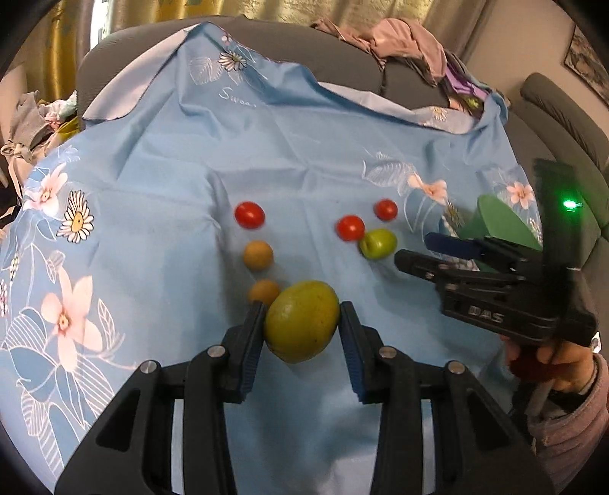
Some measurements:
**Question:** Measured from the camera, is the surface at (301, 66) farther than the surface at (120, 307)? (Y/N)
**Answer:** Y.

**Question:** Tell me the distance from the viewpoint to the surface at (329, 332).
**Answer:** 10.2 centimeters.

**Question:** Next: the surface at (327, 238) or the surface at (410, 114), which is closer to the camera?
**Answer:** The surface at (327, 238).

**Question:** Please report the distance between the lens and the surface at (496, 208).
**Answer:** 29.1 centimeters.

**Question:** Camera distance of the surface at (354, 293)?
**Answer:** 21.3 centimeters.

